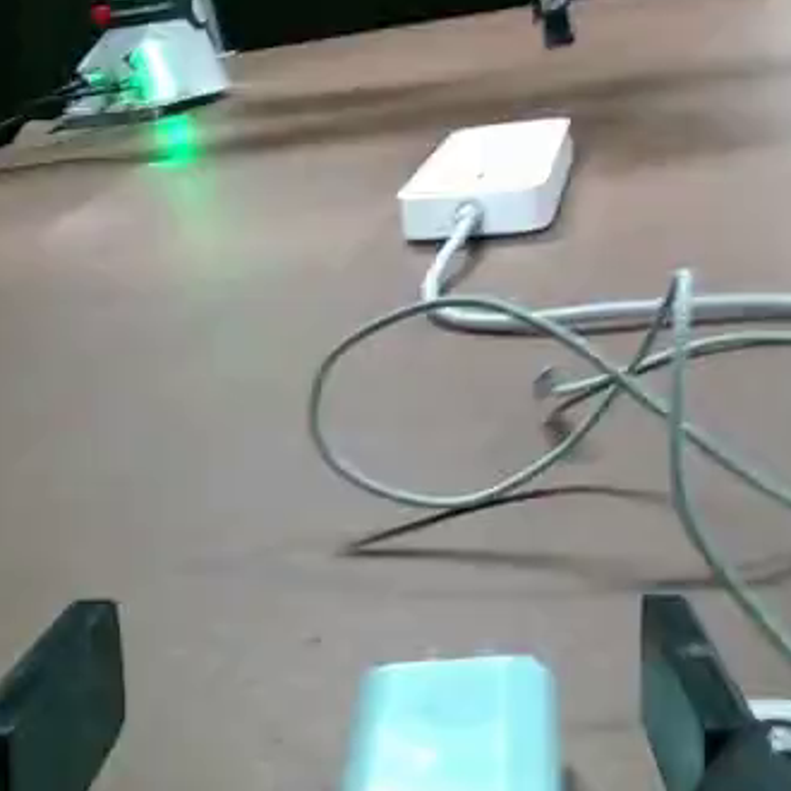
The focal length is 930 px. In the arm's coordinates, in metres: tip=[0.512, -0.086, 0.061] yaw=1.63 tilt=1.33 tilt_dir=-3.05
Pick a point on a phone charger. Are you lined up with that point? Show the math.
Phone charger: at (454, 768)
Where the gripper would land if lowered straight down: (426, 776)
Error right in the image ~ 0.005 m
Error up in the image ~ 0.002 m
Image right, in the arm's axes = (cos(yaw), sin(yaw)) = (cos(1.63), sin(1.63)) = (-0.059, 0.998)
Image up, in the arm's axes = (-sin(yaw), cos(yaw)) = (-0.998, -0.059)
Move = error right * image right + error up * image up = 0.005 * (-0.059, 0.998) + 0.002 * (-0.998, -0.059) = (-0.002, 0.005) m
New position = tip + move = (0.512, -0.086) + (-0.002, 0.005) = (0.510, -0.081) m
Distance to move = sqrt((-0.002)**2 + 0.005**2) = 0.005 m
Lined up (within 0.02 m)? 0.005 < 0.02, so yes
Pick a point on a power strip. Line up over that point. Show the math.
Power strip: at (509, 168)
Where the gripper would land if lowered straight down: (426, 776)
Error right in the image ~ 0.046 m
Error up in the image ~ 0.414 m
Image right, in the arm's axes = (cos(yaw), sin(yaw)) = (cos(1.63), sin(1.63)) = (-0.059, 0.998)
Image up, in the arm's axes = (-sin(yaw), cos(yaw)) = (-0.998, -0.059)
Move = error right * image right + error up * image up = 0.046 * (-0.059, 0.998) + 0.414 * (-0.998, -0.059) = (-0.416, 0.021) m
New position = tip + move = (0.512, -0.086) + (-0.416, 0.021) = (0.096, -0.065) m
Distance to move = sqrt((-0.416)**2 + 0.021**2) = 0.417 m
Lined up before the move (within 0.02 m)? 0.417 >= 0.02, so no
